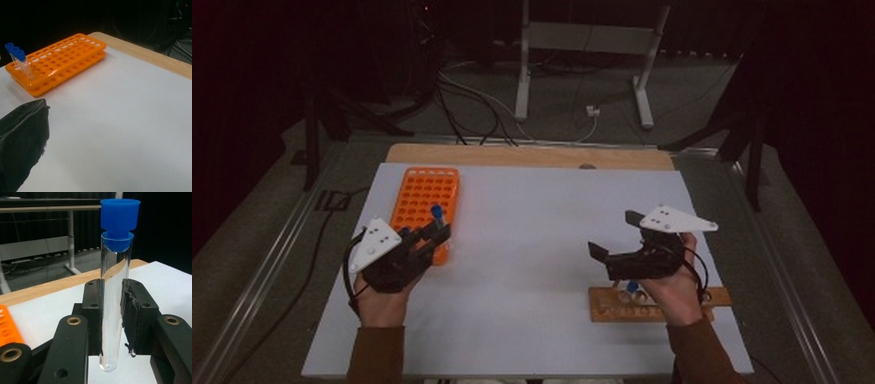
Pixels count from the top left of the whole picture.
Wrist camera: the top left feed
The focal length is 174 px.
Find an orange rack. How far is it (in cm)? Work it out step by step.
Pixel: (61, 58)
Opposite edges: (18, 82), (104, 43)
Size in pixels = sqrt((104 - 18)^2 + (82 - 43)^2) = 94 px
Real size: about 24.3 cm
Depth = focal length * real size / size in pixels = 174 * 24.3 / 94 = 45.0 cm
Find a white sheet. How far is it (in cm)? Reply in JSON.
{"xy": [134, 140], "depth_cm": 31.2}
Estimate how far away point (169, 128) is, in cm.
32.8
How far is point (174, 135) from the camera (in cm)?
31.6
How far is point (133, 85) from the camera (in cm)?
42.5
